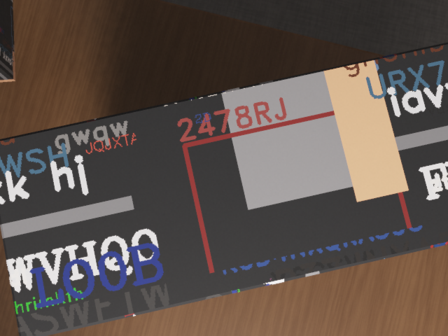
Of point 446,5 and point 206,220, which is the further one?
point 446,5

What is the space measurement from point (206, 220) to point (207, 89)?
0.756 ft

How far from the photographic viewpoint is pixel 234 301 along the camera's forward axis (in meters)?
0.39

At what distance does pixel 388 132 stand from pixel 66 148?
9.5 cm

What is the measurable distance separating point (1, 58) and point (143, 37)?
0.09 meters

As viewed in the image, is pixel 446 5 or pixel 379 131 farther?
pixel 446 5

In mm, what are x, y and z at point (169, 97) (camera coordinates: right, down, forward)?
(-35, -45, 405)

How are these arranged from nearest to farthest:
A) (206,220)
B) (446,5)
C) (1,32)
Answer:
(206,220), (1,32), (446,5)

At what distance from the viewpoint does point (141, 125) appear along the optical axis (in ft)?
0.62

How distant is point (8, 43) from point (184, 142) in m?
0.25

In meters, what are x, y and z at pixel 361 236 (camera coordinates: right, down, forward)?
(0.040, 0.020, 0.184)

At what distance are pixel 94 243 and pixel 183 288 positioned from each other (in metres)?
0.03

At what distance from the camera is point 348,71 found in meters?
0.19

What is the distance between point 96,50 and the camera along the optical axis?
40.9 cm

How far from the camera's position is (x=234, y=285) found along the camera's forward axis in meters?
0.18

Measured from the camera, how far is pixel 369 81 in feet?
0.62

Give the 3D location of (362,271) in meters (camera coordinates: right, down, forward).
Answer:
(0.085, 0.064, 0.389)

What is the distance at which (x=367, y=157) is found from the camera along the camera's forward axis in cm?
18.7

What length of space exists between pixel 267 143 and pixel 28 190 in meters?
0.07

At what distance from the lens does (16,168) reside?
0.612ft

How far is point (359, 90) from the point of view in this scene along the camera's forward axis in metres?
0.19

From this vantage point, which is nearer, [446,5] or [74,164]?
[74,164]

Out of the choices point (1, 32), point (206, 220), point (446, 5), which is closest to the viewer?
point (206, 220)
